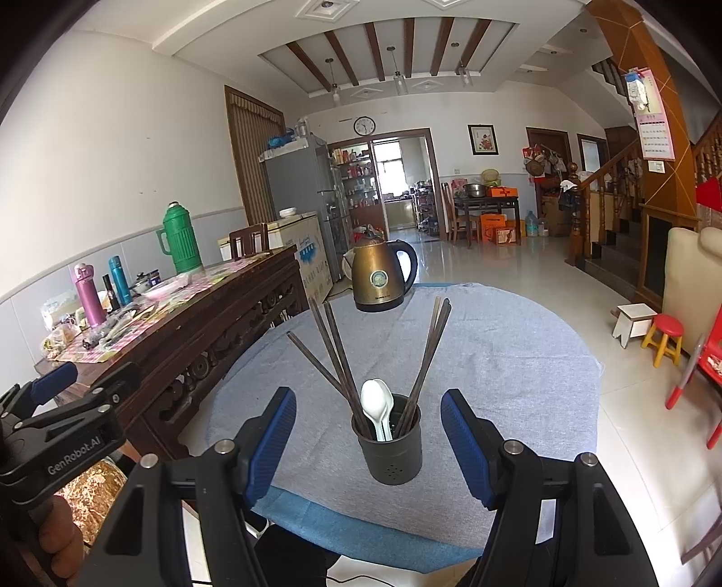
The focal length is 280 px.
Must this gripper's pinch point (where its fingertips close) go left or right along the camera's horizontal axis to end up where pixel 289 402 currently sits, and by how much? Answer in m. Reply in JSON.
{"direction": "left", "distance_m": 0.035}

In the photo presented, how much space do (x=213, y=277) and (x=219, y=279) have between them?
0.11 meters

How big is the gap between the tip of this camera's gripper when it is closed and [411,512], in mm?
249

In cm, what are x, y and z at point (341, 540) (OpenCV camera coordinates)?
(-2.9, 26.0, 24.9)

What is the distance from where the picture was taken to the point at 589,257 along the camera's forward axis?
236.0 cm

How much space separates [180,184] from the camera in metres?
1.57

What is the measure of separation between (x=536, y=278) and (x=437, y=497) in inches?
109.34

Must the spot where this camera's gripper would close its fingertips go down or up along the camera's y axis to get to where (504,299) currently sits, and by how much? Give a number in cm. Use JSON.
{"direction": "up", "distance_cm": 9.3}

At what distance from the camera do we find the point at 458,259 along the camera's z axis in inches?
132.17

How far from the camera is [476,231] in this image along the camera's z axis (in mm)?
4212

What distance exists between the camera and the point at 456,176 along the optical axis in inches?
164.81

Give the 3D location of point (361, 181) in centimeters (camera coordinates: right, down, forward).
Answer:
(-7.6, -242.3, 451.2)

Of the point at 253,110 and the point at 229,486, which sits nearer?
the point at 229,486

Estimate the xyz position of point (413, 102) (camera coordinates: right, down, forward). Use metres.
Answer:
(0.817, -3.703, 3.661)

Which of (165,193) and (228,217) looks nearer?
(165,193)

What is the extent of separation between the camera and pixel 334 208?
336.9 cm

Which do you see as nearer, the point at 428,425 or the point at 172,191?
the point at 428,425

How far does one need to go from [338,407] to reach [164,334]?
396mm

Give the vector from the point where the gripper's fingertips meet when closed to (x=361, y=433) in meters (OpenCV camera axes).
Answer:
(-0.006, 0.101, 0.185)

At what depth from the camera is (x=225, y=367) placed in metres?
0.68

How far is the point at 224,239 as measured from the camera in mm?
1871

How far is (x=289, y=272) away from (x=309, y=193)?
7.301 ft

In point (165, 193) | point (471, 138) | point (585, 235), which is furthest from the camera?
point (471, 138)

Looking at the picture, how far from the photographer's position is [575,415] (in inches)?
13.03

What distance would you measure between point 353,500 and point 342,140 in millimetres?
5126

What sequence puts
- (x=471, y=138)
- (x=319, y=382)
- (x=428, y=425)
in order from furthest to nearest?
(x=471, y=138)
(x=319, y=382)
(x=428, y=425)

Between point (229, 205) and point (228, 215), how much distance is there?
0.11m
